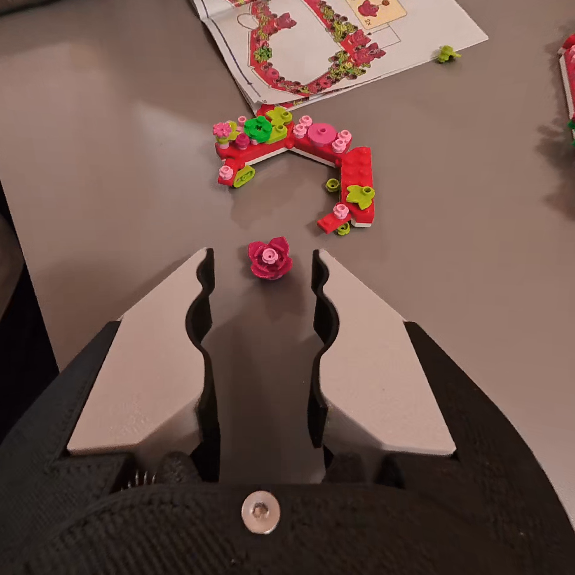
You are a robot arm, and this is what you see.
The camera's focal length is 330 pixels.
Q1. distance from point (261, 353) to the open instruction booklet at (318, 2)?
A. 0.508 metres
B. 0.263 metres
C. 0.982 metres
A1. B.

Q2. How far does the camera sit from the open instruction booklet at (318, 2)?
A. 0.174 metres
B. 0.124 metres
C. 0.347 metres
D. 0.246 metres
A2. D.

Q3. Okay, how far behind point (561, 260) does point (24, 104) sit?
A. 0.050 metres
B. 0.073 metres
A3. A.

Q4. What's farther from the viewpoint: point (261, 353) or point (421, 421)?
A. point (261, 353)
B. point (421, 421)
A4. A.

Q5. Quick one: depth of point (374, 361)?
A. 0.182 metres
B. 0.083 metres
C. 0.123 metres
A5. B.

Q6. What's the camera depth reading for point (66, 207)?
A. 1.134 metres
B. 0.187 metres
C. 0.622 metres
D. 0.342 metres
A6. B.

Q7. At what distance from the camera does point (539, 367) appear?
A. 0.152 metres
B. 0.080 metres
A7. A.

